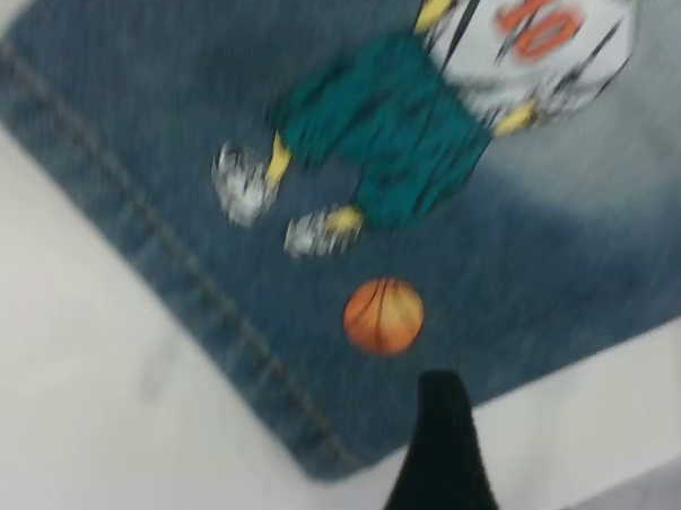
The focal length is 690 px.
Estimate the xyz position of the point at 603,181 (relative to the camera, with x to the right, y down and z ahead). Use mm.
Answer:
(86, -24, 227)

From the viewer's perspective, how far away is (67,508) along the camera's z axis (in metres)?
0.27

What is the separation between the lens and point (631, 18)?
21.7 centimetres

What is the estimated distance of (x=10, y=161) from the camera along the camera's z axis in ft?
0.81

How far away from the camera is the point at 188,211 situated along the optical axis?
236 mm

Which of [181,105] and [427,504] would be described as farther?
[181,105]

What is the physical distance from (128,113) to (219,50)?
0.04 meters

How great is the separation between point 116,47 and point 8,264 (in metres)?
0.09

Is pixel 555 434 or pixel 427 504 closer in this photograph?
pixel 427 504

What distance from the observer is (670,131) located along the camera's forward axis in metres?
0.22

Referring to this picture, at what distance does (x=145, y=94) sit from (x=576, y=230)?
15.0cm

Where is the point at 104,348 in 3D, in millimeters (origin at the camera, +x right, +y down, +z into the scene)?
(-85, 34, 251)

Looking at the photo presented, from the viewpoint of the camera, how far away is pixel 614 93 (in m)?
0.22

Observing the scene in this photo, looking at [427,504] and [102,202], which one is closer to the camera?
[427,504]

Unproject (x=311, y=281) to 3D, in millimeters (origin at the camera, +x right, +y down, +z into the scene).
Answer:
(-10, 9, 238)

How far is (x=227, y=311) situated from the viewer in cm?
24.2

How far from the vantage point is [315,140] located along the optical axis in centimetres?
22.9

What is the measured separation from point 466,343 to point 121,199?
0.421ft

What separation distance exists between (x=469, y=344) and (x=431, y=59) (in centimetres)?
9.7

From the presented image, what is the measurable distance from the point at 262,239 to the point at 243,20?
71mm

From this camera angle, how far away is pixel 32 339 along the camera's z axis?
9.96 inches
